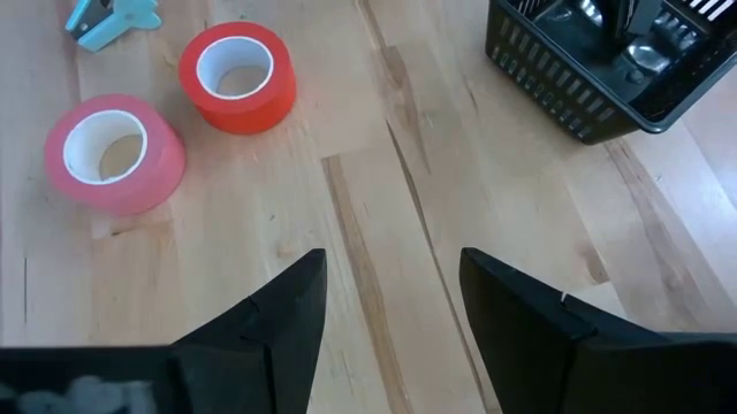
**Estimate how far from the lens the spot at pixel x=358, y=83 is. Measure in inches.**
That's 9.2 inches.

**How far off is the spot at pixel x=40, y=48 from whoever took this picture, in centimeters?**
Around 23.8 centimeters.

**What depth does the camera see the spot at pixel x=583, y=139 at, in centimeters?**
The depth is 21.3 centimeters.

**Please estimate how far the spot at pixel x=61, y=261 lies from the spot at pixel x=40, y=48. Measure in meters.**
roughly 0.143 meters

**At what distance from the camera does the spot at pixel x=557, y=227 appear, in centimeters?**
Around 20.7 centimeters.

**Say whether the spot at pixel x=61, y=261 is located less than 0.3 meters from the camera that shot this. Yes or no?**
yes

